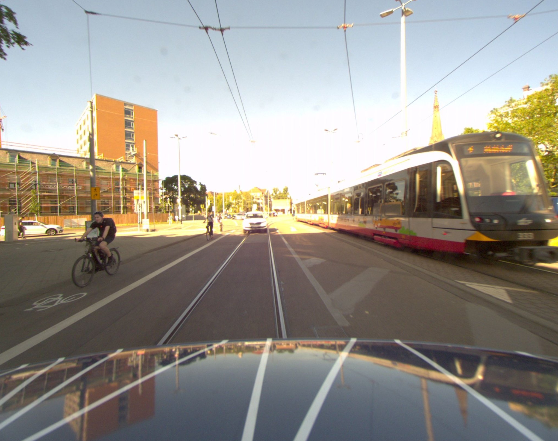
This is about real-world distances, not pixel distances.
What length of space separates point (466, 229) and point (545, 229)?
3.94ft

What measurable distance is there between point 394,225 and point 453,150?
127 inches

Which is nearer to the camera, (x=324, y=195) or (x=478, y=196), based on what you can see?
(x=478, y=196)

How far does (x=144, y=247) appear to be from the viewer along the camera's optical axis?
12.1 metres

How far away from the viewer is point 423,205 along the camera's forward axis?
7.25 meters

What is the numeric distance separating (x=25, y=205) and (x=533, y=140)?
6032 cm

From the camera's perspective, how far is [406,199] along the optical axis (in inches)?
496

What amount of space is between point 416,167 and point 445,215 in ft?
5.97

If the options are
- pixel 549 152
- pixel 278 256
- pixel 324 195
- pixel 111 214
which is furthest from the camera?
pixel 111 214

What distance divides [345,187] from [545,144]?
900cm

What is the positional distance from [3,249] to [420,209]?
1980 centimetres

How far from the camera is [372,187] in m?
10.6

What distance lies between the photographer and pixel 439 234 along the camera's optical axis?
6.64 m

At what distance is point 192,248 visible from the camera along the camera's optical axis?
12498 mm

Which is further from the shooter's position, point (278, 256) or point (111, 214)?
point (111, 214)

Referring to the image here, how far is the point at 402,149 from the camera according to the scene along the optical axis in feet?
51.4

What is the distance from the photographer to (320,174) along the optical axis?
26294 millimetres

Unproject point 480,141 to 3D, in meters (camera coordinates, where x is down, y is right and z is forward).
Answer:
(-1.80, 4.55, 5.79)

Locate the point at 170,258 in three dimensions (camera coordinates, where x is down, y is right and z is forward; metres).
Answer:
(1.49, -4.26, 9.56)

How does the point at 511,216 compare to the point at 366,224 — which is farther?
the point at 366,224

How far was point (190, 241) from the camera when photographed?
51.7 ft

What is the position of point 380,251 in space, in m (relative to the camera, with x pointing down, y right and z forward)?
(1.16, 3.75, 9.45)

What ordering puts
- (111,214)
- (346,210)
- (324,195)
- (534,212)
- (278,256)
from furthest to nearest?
(111,214) → (324,195) → (346,210) → (278,256) → (534,212)
